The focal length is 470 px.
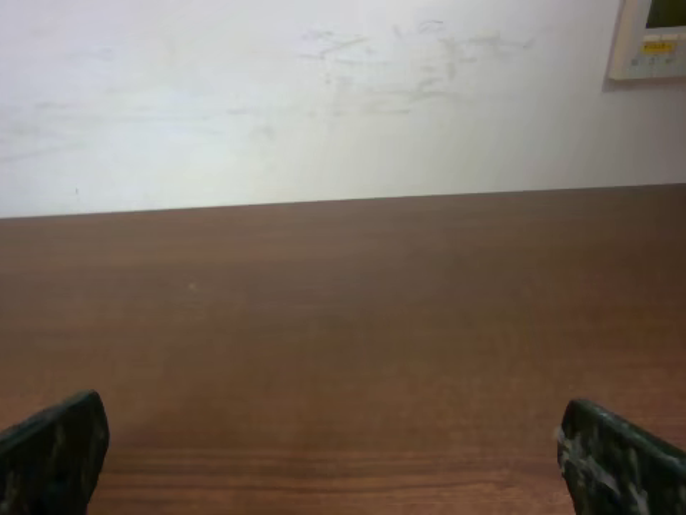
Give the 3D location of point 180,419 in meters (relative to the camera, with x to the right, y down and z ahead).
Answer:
(-0.111, 0.111, 0.315)

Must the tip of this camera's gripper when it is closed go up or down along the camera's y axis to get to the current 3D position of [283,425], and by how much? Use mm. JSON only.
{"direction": "down", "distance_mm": 77}

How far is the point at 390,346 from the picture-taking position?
14.69 inches

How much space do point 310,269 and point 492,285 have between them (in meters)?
0.179

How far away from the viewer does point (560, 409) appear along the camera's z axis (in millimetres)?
311

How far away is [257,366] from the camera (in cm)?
35.7

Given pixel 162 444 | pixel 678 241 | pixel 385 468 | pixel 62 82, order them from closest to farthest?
pixel 385 468 < pixel 162 444 < pixel 678 241 < pixel 62 82

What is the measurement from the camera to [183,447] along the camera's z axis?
0.297 meters

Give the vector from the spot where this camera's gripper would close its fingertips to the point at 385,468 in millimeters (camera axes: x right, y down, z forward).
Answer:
(27, 92, 183)

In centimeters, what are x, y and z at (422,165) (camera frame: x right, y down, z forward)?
(10.4, -12.1, 61.0)

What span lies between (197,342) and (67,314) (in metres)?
0.144

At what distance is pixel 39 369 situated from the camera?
364 millimetres

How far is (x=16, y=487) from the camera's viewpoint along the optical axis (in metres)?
0.069

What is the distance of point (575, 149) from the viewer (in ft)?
1.983

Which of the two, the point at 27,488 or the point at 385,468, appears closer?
the point at 27,488

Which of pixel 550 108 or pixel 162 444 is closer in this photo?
pixel 162 444

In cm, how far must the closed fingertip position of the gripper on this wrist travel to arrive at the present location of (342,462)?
20.8

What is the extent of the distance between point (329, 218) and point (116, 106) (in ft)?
0.968

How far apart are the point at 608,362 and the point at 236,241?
0.389 m

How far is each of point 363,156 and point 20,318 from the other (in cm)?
41.7

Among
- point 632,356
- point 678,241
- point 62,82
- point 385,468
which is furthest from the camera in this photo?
point 62,82

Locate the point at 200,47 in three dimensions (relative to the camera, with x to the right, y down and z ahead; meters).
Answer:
(-0.166, -0.243, 0.533)

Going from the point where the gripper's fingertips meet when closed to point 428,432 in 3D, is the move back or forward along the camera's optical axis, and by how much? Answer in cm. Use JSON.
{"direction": "forward", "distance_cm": 20.4}

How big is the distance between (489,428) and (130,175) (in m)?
0.530

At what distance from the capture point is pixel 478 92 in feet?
1.859

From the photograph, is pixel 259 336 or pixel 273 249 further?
pixel 273 249

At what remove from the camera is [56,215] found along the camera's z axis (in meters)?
0.629
